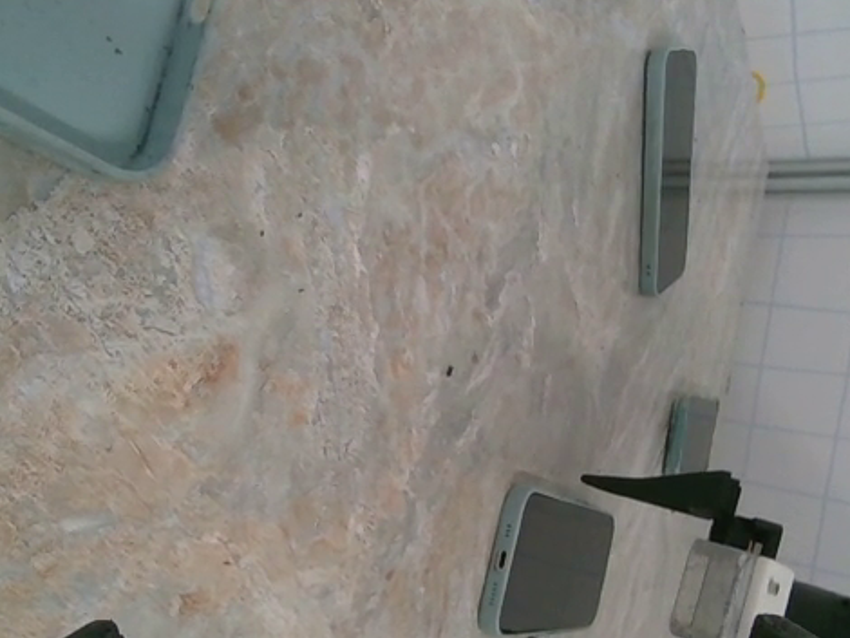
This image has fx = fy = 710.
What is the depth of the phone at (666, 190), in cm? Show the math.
True size: about 14.5 cm
Edges: (662, 292), (672, 50)
Size in pixels = sqrt((672 - 662)^2 + (292 - 50)^2) = 242 px
Depth = focal length * true size / size in pixels = 710 * 14.5 / 242 = 42.5 cm
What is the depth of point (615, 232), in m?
0.41
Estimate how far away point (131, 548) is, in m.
0.17
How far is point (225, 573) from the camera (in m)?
0.19
